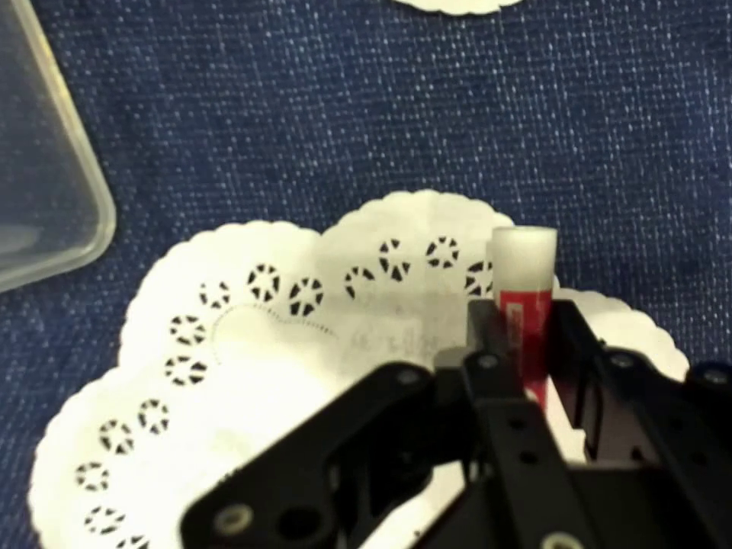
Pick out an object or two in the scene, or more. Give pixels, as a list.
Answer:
- lace doily (269, 397)
- clear plastic box (91, 206)

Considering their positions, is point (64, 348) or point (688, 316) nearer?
point (688, 316)

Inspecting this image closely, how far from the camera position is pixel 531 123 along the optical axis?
0.181m

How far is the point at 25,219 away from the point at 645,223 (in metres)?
0.195

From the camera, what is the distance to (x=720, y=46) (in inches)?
6.62

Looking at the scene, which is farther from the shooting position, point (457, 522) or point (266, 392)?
point (266, 392)

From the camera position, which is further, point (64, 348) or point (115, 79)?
point (64, 348)

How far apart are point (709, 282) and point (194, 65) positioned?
0.621 ft

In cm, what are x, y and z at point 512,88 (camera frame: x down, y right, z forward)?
(-6.1, 4.8, 17.9)

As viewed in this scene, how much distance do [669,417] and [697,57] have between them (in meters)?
0.132

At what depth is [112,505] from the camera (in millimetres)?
227

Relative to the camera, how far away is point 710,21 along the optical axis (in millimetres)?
167

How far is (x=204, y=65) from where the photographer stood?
19.0cm

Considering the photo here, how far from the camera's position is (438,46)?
18.0 centimetres

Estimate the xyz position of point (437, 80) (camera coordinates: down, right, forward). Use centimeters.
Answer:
(-6.3, 2.3, 18.1)

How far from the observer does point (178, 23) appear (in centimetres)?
18.8

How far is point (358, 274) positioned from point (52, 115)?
111 mm

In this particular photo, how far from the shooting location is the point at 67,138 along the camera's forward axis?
0.640 ft
